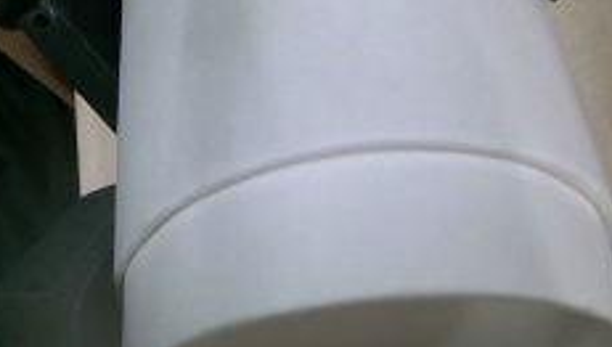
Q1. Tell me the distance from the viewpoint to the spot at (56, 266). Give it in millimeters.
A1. Its depth is about 64 millimeters.

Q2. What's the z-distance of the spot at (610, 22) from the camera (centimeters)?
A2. Roughly 16.6 centimeters from the viewpoint.

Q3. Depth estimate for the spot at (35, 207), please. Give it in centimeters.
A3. Around 25.1 centimeters.

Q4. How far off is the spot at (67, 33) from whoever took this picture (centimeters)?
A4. 10.3 centimeters, roughly.

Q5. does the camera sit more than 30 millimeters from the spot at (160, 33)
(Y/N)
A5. Y.

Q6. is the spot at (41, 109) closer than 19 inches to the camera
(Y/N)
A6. Y.

